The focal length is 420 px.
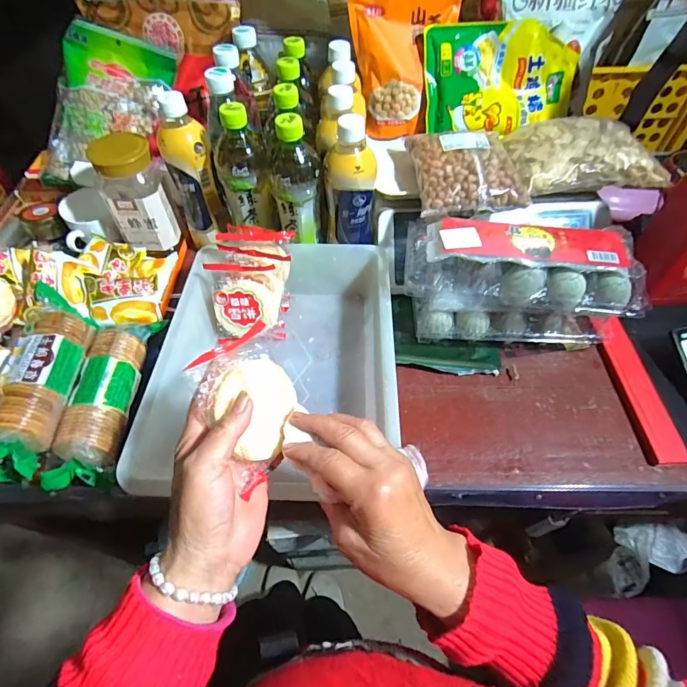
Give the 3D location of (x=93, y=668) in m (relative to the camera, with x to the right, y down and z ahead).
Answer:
(-0.140, 0.181, 0.233)

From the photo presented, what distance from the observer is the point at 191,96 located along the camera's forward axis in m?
0.658

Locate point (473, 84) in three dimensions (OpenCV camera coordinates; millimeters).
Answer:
(183, -366, 590)

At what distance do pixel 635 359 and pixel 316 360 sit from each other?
38.9cm

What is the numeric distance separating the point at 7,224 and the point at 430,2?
2.370 ft

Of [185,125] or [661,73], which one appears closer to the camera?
[185,125]

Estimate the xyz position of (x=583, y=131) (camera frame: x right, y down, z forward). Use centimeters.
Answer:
(32.6, -28.9, 56.8)

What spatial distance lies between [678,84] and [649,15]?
15.9 cm

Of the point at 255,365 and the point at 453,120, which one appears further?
the point at 453,120

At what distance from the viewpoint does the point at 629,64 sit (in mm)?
743

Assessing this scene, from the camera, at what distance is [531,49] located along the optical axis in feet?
1.885

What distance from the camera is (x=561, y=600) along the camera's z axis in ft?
0.931

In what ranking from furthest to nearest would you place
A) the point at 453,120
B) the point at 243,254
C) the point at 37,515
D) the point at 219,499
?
the point at 37,515, the point at 453,120, the point at 243,254, the point at 219,499

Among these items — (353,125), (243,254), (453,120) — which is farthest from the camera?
(453,120)

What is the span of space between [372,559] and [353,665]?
90 millimetres

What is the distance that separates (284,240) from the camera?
1.747 ft

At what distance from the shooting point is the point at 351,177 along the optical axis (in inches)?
18.96

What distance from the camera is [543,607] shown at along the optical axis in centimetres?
27.4

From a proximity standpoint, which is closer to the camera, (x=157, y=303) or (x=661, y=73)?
(x=157, y=303)

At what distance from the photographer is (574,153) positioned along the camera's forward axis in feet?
1.795

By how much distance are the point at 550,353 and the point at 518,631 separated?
35.7 cm

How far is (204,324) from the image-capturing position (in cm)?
51.8

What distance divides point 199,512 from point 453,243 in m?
0.353
